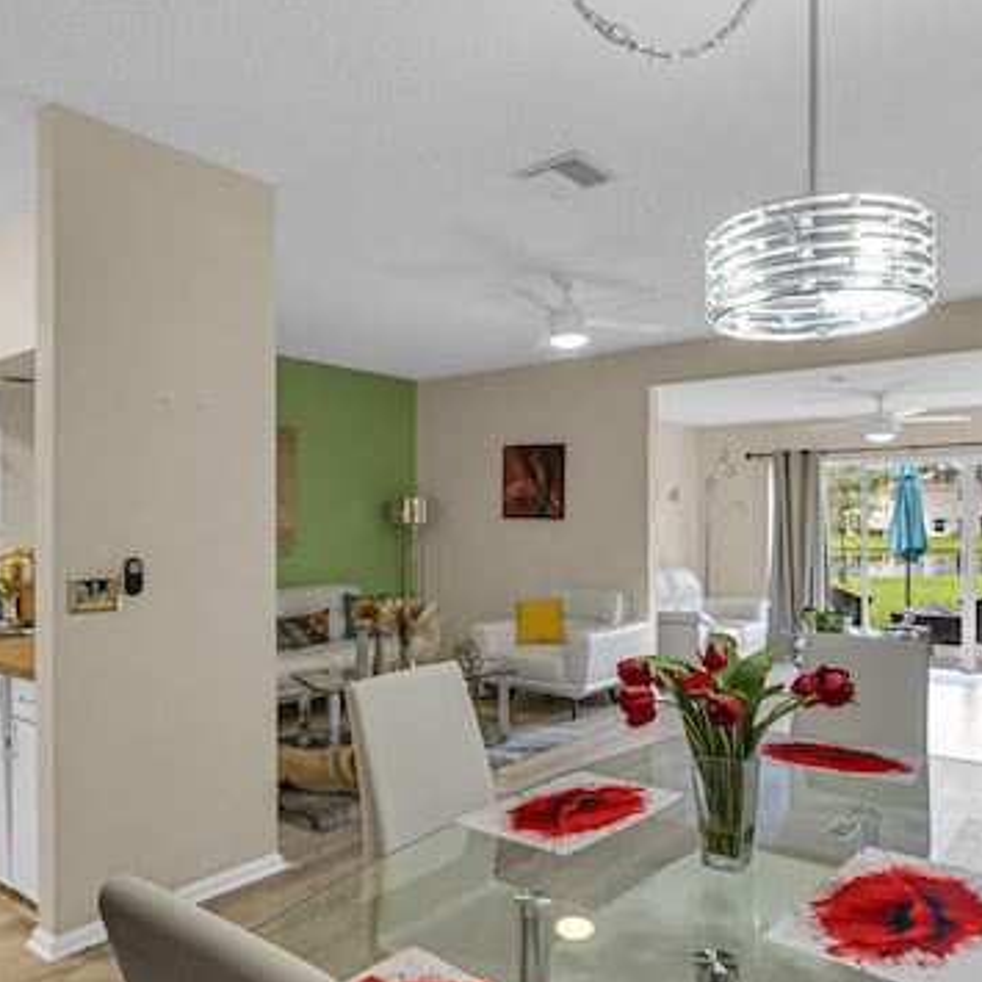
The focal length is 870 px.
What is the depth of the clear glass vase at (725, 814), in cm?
169.1
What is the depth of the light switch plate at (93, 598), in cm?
273.6
